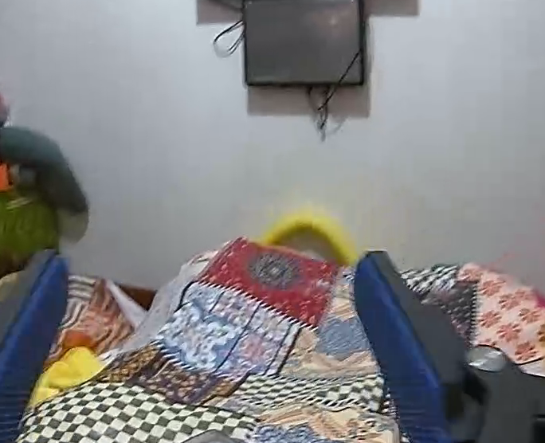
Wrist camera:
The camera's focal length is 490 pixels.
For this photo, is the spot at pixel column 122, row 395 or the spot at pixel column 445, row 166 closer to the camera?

the spot at pixel column 122, row 395

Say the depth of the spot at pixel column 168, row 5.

1.61 m

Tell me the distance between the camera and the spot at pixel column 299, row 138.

1.63 m

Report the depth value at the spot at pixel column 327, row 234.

1.67 m

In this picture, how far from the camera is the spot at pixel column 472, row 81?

1.44 m

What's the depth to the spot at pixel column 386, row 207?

1.63 m

